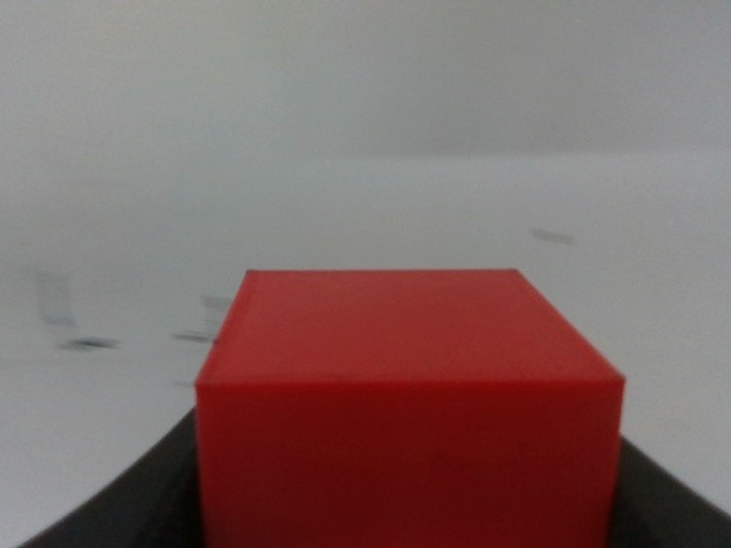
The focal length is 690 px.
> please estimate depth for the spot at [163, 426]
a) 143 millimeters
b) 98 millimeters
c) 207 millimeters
c
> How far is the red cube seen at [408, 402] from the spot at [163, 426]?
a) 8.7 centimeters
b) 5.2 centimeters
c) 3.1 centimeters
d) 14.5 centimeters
d
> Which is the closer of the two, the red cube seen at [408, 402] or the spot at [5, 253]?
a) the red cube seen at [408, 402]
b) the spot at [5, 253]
a
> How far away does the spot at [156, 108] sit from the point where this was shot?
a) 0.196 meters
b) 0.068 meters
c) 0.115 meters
a
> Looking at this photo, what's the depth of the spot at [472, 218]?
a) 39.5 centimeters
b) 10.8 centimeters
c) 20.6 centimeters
c
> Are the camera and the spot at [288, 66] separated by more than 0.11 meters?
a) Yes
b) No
a
